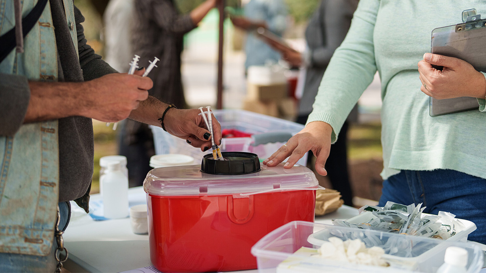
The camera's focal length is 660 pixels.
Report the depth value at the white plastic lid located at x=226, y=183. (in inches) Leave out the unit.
38.6
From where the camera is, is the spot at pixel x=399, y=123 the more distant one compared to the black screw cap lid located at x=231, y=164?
yes
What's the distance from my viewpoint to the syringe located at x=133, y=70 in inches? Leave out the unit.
37.8
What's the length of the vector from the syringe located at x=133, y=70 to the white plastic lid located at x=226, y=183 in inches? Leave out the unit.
8.5
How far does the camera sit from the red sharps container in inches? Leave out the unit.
38.5
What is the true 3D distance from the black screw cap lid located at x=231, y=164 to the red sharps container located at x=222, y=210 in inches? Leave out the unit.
2.9
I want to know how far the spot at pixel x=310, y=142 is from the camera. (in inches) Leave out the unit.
44.8
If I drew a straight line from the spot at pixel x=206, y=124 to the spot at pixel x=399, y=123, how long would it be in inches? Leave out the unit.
13.6
